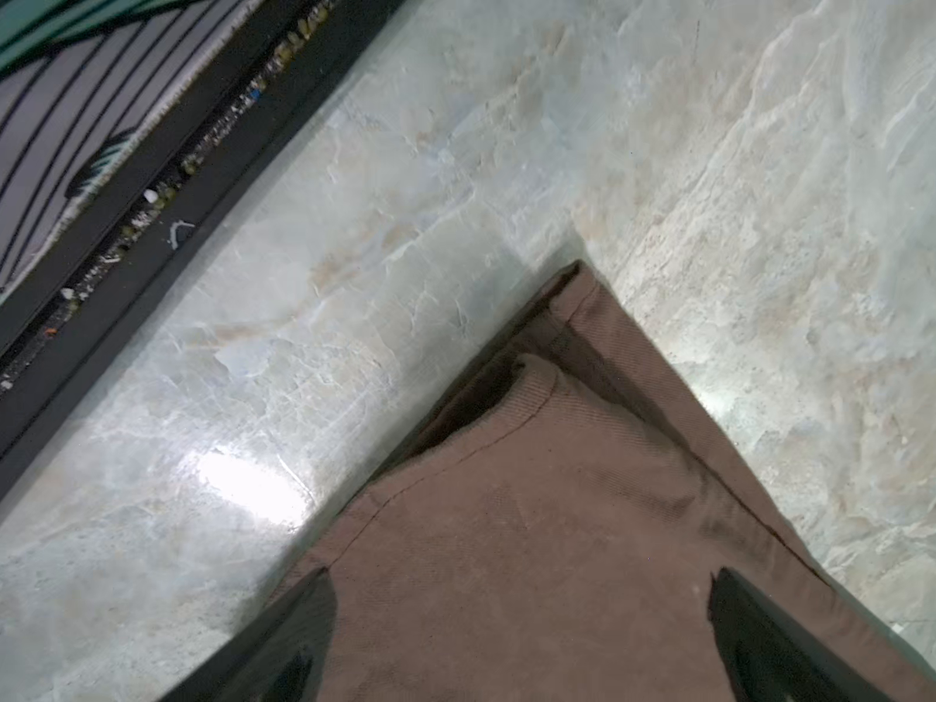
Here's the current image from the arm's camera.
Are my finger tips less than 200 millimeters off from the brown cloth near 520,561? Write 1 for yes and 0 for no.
1
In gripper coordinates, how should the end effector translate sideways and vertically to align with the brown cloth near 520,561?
right 1 millimeter; down 89 millimeters
